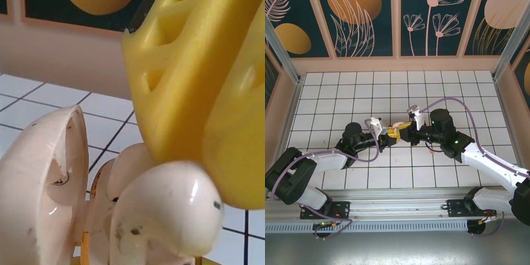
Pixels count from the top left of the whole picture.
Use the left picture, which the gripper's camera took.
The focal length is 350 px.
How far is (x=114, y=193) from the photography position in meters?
0.074

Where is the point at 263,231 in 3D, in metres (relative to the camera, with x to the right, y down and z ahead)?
(0.145, 0.110, 0.384)

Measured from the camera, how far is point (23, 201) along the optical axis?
0.062m

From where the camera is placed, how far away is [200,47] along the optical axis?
68 mm

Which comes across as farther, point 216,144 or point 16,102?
point 16,102

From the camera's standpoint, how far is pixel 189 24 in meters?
0.071

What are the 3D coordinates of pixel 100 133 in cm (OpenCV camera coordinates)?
(-4.9, 0.3, 54.7)

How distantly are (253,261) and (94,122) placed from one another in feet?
1.089

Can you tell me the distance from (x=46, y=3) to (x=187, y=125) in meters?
0.724

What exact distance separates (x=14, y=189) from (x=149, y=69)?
0.114ft

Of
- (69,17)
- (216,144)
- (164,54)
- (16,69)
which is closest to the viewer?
(216,144)

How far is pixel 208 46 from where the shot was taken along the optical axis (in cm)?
7.0

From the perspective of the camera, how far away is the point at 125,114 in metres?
0.620

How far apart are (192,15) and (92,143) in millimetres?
451

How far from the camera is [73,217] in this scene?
77 mm

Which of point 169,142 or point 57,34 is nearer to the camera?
point 169,142

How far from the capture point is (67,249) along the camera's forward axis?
0.243 feet

